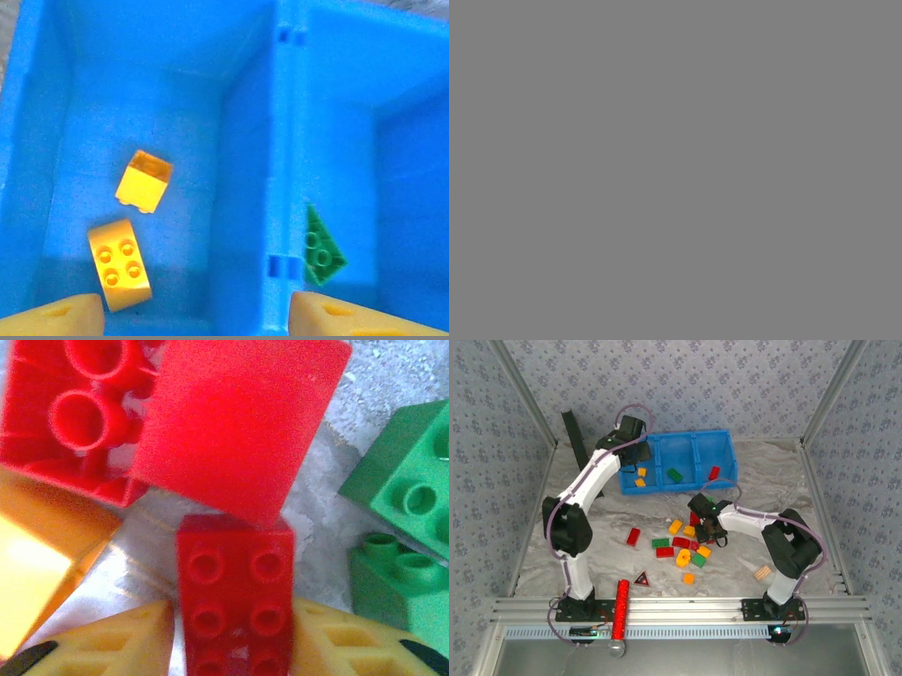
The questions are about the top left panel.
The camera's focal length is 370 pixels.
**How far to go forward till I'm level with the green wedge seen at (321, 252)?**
6.5 in

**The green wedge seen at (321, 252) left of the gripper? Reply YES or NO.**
NO

